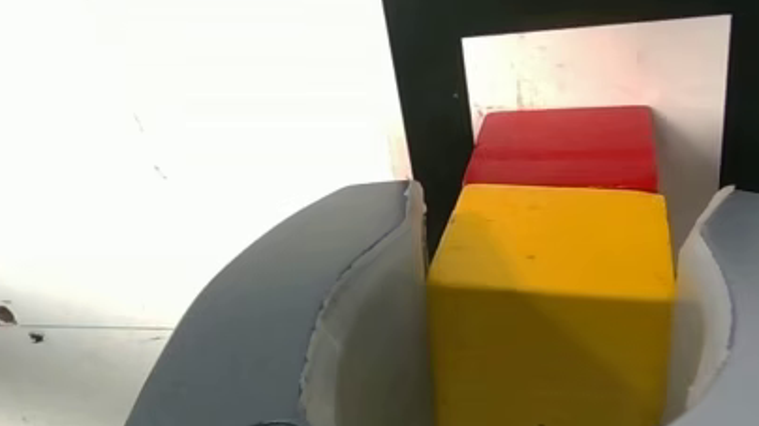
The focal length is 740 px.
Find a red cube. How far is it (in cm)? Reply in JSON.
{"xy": [558, 147], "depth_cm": 16.1}
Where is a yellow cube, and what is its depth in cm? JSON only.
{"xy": [549, 284], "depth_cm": 11.2}
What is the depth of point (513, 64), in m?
0.178
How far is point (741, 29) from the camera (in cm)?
16.2
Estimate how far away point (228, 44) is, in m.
0.190
